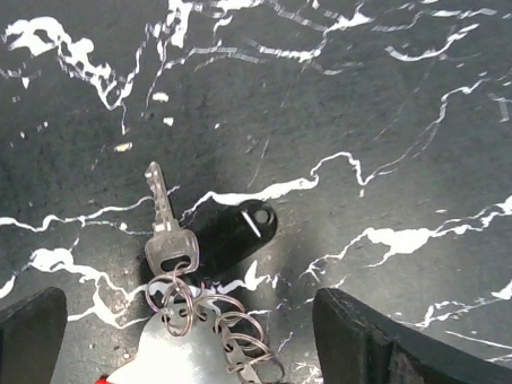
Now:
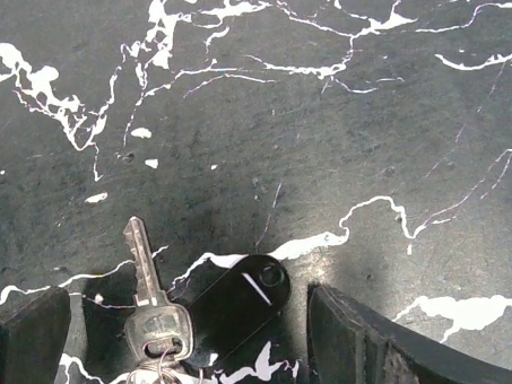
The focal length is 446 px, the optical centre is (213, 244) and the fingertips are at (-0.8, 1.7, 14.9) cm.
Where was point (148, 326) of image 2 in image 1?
[164, 247]
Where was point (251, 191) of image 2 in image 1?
[245, 145]
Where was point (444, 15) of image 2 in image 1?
[393, 18]
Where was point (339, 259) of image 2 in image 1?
[310, 199]
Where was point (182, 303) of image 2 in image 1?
[191, 229]
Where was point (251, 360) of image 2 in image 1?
[241, 274]
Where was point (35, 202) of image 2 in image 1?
[73, 149]
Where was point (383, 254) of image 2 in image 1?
[342, 196]
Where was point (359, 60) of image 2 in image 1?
[330, 48]
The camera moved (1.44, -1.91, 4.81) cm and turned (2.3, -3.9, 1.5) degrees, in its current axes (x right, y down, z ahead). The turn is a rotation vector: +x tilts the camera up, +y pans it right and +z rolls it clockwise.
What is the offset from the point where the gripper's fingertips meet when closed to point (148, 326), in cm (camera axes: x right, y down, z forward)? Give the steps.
In image 1: (164, 247)
Lens distortion: small
With the camera's turn undone = (164, 247) rotated by (-2.3, 3.9, -1.5) degrees = (195, 266)
Disparity in y = 266 - 326 = -60 px
Pixels from centre = 266 - 244 = 22 px
Depth = (focal length × move down - pixels from centre × move ahead) / disparity = (446 × (-1.91) - 22 × 4.81) / (-60) = (-851.86 - 105.82) / (-60) = -957.68 / (-60) = 16.0 cm
Right of the camera = (x - centre x) × depth / focal length = (148 - 213) × 16.0 / 446 = -2.3 cm
Down from the camera = (y - centre y) × depth / focal length = (326 - 244) × 16.0 / 446 = 2.9 cm
Offset = (right, down, depth) - fingertips = (-2.3, 2.9, 16.0) - (-0.8, 1.7, 14.9) = (-1.5, 1.2, 1.1) cm
Between the fingers? maybe
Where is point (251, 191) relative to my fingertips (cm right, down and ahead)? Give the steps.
In image 1: (245, 145)
Lens distortion: small
With the camera's turn undone = (245, 145) rotated by (-2.3, 3.9, -1.5) degrees = (273, 162)
Disparity in y = 162 - 191 = -29 px
Pixels from centre = 162 - 244 = -82 px
Depth = (focal length × move down - pixels from centre × move ahead) / disparity = (446 × (-1.91) - (-82) × 4.81) / (-29) = (-851.86 - (-394.42)) / (-29) = -457.44 / (-29) = 15.8 cm
Right of the camera = (x - centre x) × depth / focal length = (251 - 213) × 15.8 / 446 = 1.3 cm
Down from the camera = (y - centre y) × depth / focal length = (191 - 244) × 15.8 / 446 = -1.9 cm
Offset = (right, down, depth) - fingertips = (1.3, -1.9, 15.8) - (-0.8, 1.7, 14.9) = (2.1, -3.6, 0.9) cm
Between the fingers? no
